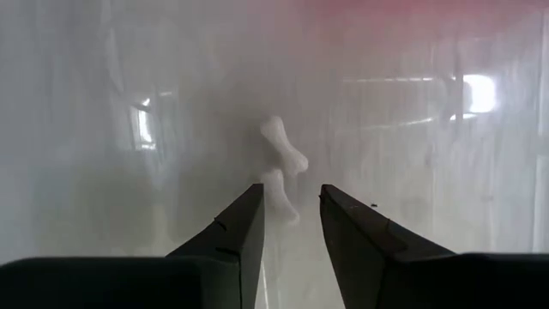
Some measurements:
**Question:** The surface at <425, 134> is how far from the camera, in cm?
**Answer:** 13.3

**Question:** How far is the surface at <315, 149> from where the picture was taken, in cm?
**Answer:** 12.1

**Question:** Is the distance from the camera to the surface at <359, 103> smaller than the distance from the camera to the surface at <110, 99>?
**Answer:** no

**Question:** For this image, determine the depth of the surface at <299, 100>. Answer in cm.
**Answer:** 11.8

